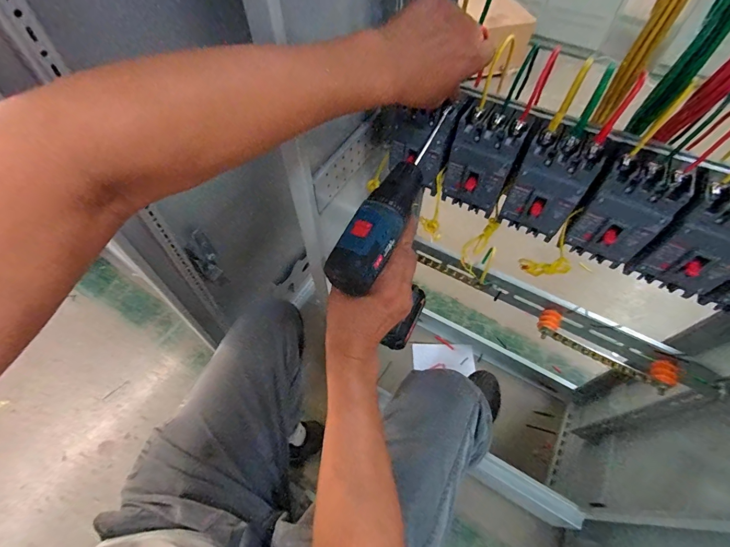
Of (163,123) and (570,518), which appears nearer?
(163,123)

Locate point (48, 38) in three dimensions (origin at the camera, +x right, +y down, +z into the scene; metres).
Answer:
(-0.213, -0.159, 0.238)

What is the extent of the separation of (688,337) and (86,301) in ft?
5.958

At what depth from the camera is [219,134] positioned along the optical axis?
0.769 feet

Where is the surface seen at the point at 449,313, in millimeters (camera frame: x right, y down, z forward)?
(314, 149, 1321)

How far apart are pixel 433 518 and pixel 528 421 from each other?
88.5cm

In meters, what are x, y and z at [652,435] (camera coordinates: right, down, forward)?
(0.606, 0.340, 0.744)

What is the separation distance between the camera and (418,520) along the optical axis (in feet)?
1.282

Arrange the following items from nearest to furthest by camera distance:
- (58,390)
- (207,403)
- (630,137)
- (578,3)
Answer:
(630,137)
(207,403)
(58,390)
(578,3)

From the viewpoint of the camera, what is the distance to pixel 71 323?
131.8 cm

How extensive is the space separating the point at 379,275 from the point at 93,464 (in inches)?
48.25

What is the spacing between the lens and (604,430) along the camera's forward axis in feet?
2.865

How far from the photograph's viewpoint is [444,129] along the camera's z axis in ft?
1.444

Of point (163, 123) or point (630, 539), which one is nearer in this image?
point (163, 123)

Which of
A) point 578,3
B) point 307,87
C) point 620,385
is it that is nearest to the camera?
point 307,87

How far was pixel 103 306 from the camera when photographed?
53.48 inches

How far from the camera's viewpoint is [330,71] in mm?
270

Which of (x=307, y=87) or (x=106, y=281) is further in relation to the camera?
(x=106, y=281)

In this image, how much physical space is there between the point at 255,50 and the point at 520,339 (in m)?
1.261

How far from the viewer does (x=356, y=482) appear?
1.102 ft

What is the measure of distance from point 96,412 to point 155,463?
85.4 cm

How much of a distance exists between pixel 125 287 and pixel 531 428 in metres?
1.555

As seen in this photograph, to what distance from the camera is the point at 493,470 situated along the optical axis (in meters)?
1.042
